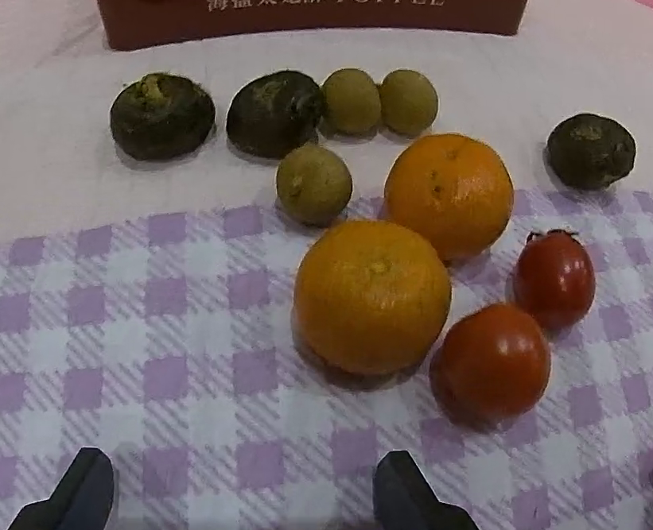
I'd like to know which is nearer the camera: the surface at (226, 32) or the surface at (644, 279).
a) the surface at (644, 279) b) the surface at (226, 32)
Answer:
a
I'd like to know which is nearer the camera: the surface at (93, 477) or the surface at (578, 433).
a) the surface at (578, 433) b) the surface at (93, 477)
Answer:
b
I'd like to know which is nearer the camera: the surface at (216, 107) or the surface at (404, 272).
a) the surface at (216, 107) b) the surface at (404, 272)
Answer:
b
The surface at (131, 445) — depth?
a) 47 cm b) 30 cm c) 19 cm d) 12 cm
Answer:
d
